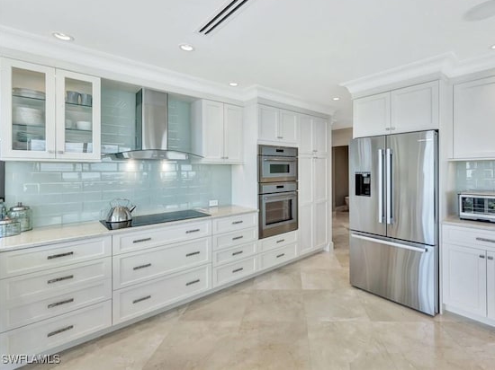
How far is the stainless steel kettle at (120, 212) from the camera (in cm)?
256.2
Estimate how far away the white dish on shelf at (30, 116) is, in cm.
217.4
